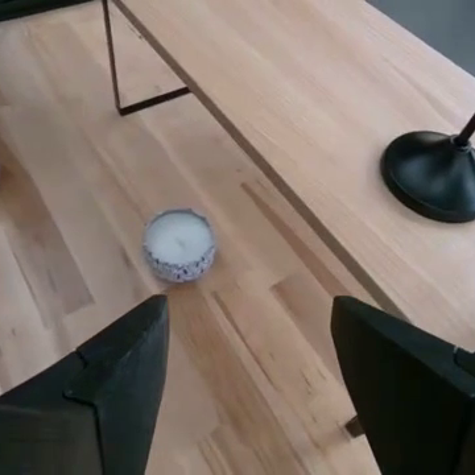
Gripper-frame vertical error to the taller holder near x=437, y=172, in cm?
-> up: 0.5 centimeters
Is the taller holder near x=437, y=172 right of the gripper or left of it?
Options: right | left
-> right
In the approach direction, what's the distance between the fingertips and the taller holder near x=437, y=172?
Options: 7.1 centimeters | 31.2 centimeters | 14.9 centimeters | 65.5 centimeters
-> 14.9 centimeters
